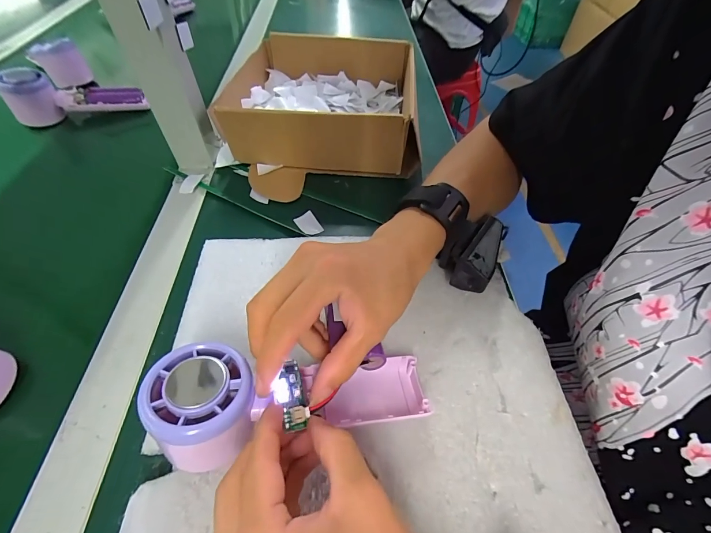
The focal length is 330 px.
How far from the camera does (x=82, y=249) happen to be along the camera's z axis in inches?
24.37

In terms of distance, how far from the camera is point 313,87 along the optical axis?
46.4cm

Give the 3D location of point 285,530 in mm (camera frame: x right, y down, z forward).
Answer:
(-26, 97, 123)

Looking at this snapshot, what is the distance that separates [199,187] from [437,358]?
1.001 feet

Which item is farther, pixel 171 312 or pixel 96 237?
pixel 96 237

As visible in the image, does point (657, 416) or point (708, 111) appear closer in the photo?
point (708, 111)

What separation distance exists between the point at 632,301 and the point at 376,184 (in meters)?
0.261

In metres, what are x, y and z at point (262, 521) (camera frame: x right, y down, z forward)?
(-0.035, 0.095, 0.124)

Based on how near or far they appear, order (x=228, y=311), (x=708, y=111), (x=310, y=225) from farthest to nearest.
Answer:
(x=310, y=225) > (x=228, y=311) > (x=708, y=111)

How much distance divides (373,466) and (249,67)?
0.476m

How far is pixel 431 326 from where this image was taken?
266 millimetres

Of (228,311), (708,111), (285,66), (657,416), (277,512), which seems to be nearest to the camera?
(277,512)

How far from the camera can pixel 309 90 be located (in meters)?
0.461

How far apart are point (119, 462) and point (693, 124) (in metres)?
0.377

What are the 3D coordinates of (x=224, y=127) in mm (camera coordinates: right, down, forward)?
(-137, -147, 352)

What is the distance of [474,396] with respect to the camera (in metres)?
0.233

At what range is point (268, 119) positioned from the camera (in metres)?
0.341

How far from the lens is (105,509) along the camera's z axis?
0.656ft

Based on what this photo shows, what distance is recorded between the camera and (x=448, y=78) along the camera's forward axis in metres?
1.190

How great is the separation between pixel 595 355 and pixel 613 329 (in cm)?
2.4

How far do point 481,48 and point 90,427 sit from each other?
4.713 ft

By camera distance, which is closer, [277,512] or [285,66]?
[277,512]

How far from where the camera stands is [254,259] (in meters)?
0.302
